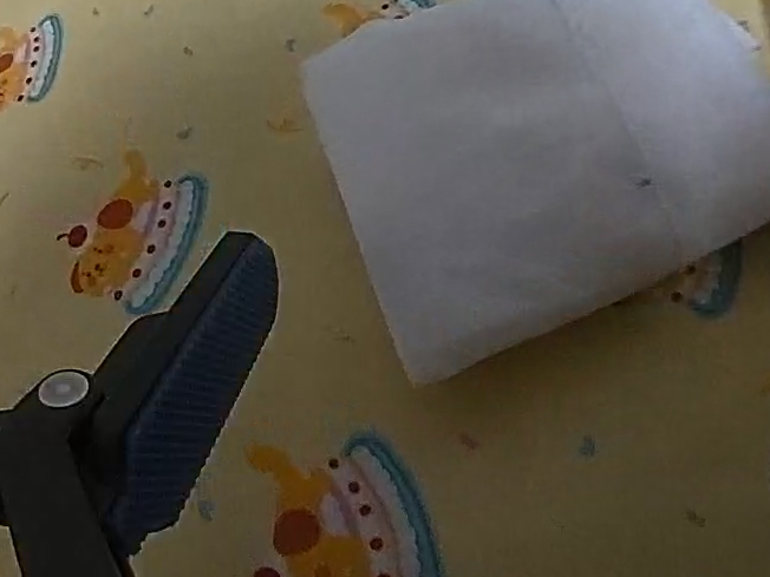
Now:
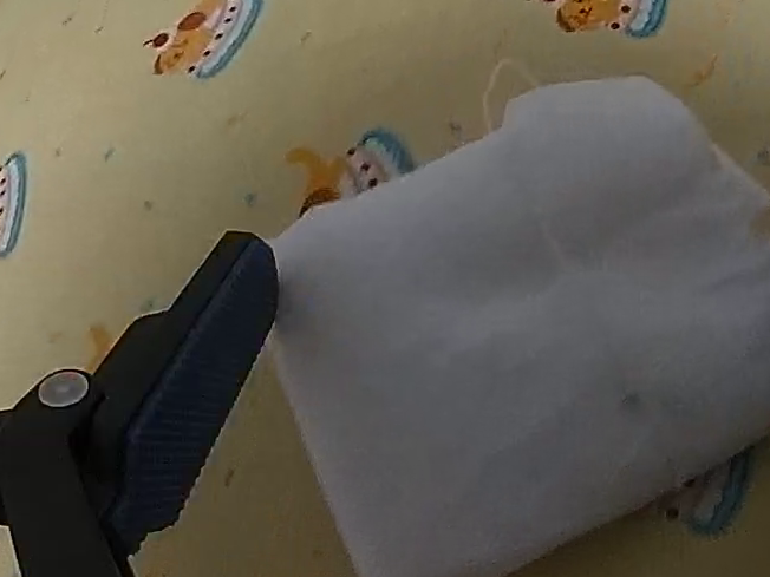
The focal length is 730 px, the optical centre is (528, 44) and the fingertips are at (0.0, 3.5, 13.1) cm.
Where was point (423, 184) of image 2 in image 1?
[461, 6]
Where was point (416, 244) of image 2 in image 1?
[455, 47]
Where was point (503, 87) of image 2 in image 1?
out of view
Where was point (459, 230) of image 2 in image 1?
[497, 34]
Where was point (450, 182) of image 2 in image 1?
[487, 2]
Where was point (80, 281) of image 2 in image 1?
[116, 117]
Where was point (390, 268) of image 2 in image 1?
[430, 65]
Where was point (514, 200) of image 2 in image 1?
[544, 15]
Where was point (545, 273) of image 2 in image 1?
[569, 74]
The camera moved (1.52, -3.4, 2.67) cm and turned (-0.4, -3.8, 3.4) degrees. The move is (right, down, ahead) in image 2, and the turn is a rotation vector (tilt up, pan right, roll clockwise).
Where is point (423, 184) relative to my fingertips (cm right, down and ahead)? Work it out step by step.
Match in image 1: (461, 6)
Lens distortion: small
Corrected for the turn = (461, 6) rotated by (0.4, 3.8, -3.4) degrees = (507, 4)
Disparity in y = 4 - 184 = -180 px
Pixels from centre = 4 - 44 = -40 px
Depth = (focal length * move down - pixels from centre * move ahead) / disparity = (730 * (-3.4) - (-40) * 2.67) / (-180) = (-2482 - (-106.8)) / (-180) = -2375.2 / (-180) = 13.2 cm
Right of the camera = (x - centre x) * depth / focal length = (423 - 528) * 13.2 / 730 = -1.9 cm
Down from the camera = (y - centre y) * depth / focal length = (184 - 44) * 13.2 / 730 = 2.5 cm
From the fingertips = (right, down, depth) - fingertips = (-1.9, 2.5, 13.2) - (0.0, 3.5, 13.1) = (-1.9, -1.0, 0.1) cm
Would closing now pinch that exact spot? yes
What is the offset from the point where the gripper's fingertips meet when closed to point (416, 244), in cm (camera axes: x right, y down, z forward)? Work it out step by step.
Match in image 1: (455, 47)
Lens distortion: small
Corrected for the turn = (455, 47) rotated by (0.4, 3.8, -3.4) degrees = (504, 45)
Disparity in y = 45 - 244 = -199 px
Pixels from centre = 45 - 44 = 1 px
Depth = (focal length * move down - pixels from centre * move ahead) / disparity = (730 * (-3.4) - 1 * 2.67) / (-199) = (-2482 - 2.67) / (-199) = -2484.67 / (-199) = 12.5 cm
Right of the camera ≈ -2.0 cm
Down from the camera ≈ 3.6 cm
From the fingertips = (right, down, depth) - fingertips = (-2.0, 3.6, 12.5) - (0.0, 3.5, 13.1) = (-2.0, 0.1, -0.6) cm
Would closing now pinch that exact spot? yes
